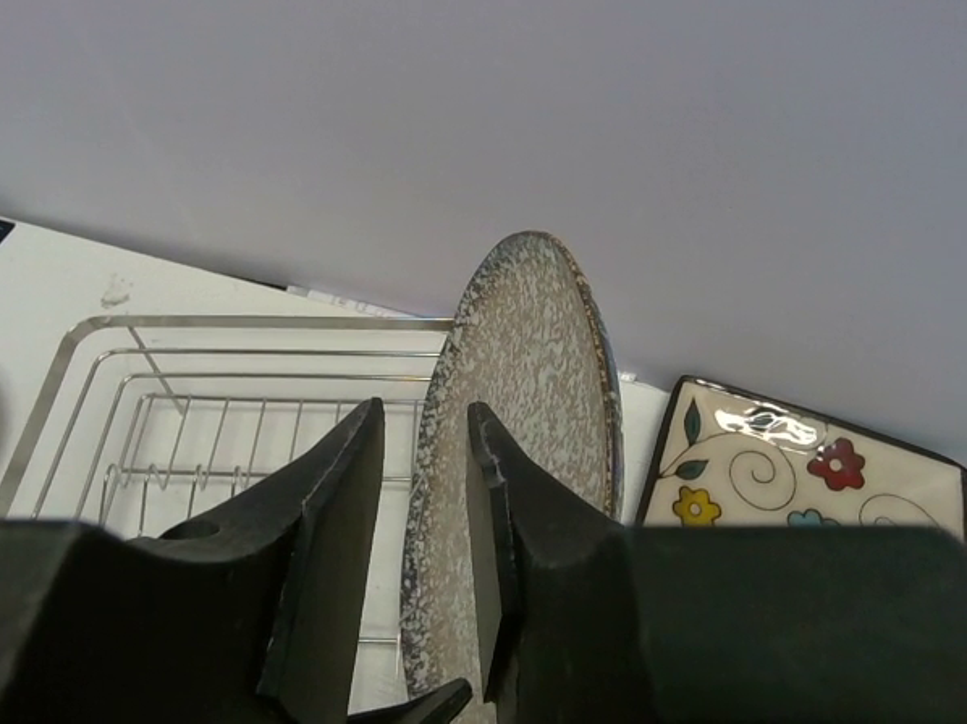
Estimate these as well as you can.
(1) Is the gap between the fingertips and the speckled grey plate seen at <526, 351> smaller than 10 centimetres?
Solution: No
